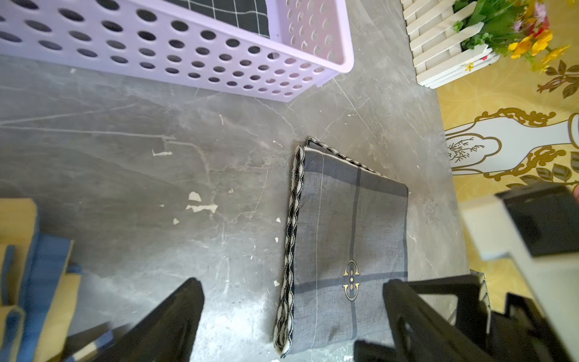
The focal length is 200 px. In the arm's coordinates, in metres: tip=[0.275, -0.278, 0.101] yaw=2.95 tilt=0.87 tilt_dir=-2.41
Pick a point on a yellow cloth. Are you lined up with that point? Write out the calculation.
Yellow cloth: pixel (61, 312)
Going straight down, the gripper lands at: (225, 257)
Offset right in the picture ≈ -0.092 m
Offset up in the picture ≈ -0.014 m
Picture right, in the arm's axes = (cos(yaw), sin(yaw)) = (cos(2.95), sin(2.95)) = (-0.982, 0.190)
Picture up, in the arm's axes = (-sin(yaw), cos(yaw)) = (-0.190, -0.982)
Move = offset right · picture right + offset up · picture up = -0.092 · (-0.982, 0.190) + (-0.014) · (-0.190, -0.982) = (0.093, -0.004) m
Target = tip + move = (0.275, -0.278) + (0.093, -0.004) = (0.368, -0.282) m
Distance to move = √(0.093² + (-0.004)²) = 0.093 m
Lined up (within 0.02 m)? 0.093 ≥ 0.02, so no
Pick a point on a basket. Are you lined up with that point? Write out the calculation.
Basket: pixel (179, 47)
Going straight down, the gripper lands at: (225, 257)
Offset right in the picture ≈ -0.053 m
Offset up in the picture ≈ 0.129 m
Picture right, in the arm's axes = (cos(yaw), sin(yaw)) = (cos(2.95), sin(2.95)) = (-0.982, 0.190)
Picture up, in the arm's axes = (-sin(yaw), cos(yaw)) = (-0.190, -0.982)
Move = offset right · picture right + offset up · picture up = -0.053 · (-0.982, 0.190) + 0.129 · (-0.190, -0.982) = (0.028, -0.137) m
Target = tip + move = (0.275, -0.278) + (0.028, -0.137) = (0.303, -0.415) m
Distance to move = √(0.028² + (-0.137)²) = 0.140 m
Lined up (within 0.02 m)? 0.140 ≥ 0.02, so no
